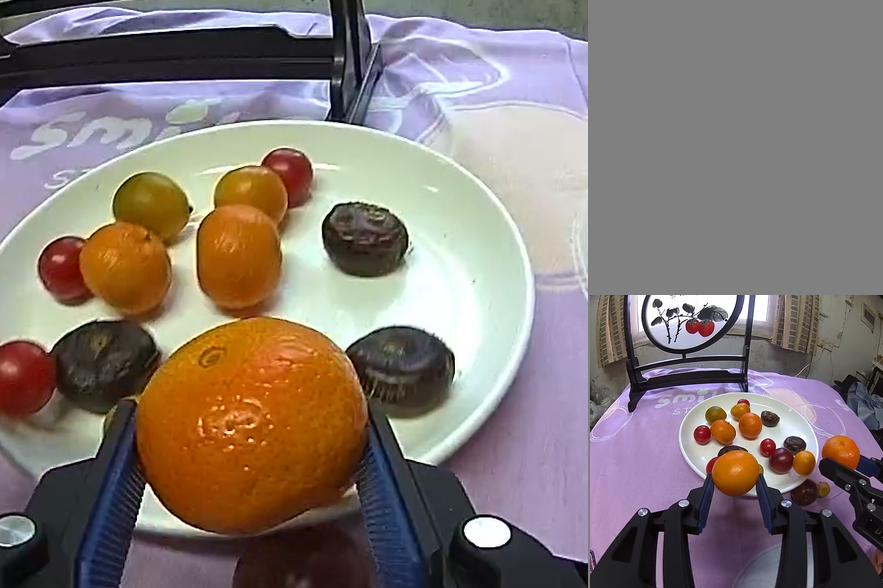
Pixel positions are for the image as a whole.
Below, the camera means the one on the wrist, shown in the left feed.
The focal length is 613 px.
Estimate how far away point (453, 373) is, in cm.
21.9
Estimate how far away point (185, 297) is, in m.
0.298
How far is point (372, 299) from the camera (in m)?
0.279
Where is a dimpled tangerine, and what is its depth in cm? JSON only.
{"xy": [254, 425], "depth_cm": 9.7}
